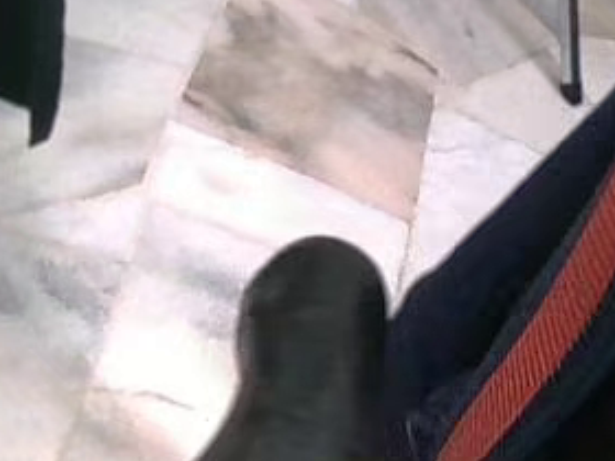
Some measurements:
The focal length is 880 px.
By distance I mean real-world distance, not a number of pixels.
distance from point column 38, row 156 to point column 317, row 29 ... 0.440m
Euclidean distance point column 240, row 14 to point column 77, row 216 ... 0.420m
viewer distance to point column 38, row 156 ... 1.003m
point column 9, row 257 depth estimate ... 0.912m
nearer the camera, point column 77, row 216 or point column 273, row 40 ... Point column 77, row 216
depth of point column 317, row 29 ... 1.246m
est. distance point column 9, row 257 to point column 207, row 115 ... 0.305m
